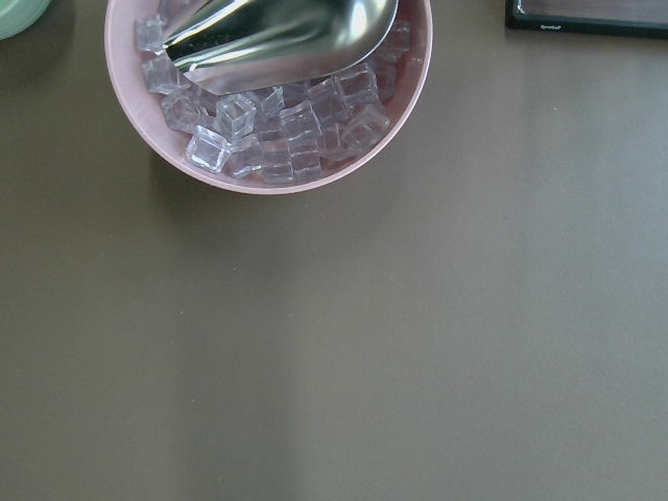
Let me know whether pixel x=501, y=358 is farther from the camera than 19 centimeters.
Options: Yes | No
Yes
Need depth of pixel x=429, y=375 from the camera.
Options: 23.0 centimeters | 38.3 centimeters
38.3 centimeters
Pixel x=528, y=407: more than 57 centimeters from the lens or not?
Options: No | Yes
No
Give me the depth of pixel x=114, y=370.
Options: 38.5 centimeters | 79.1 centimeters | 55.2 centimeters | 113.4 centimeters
38.5 centimeters
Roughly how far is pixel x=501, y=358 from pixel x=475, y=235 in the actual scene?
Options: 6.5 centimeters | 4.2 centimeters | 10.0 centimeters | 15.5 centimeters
10.0 centimeters
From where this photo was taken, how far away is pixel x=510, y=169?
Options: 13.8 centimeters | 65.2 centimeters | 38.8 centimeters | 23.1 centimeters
38.8 centimeters
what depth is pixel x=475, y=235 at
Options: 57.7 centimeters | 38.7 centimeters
38.7 centimeters
